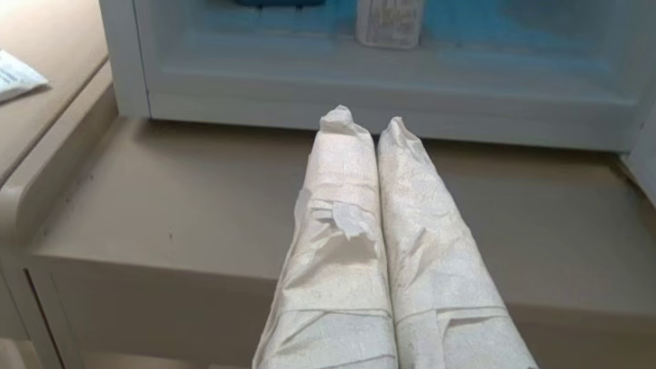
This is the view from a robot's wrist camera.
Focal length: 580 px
d_depth(point (293, 177), point (217, 287)): 55 millimetres
farther of point (6, 130) and point (539, 299): Point (6, 130)
point (32, 236) to point (217, 287) dist: 107 millimetres
point (190, 43) vs point (32, 236) farther: Point (190, 43)
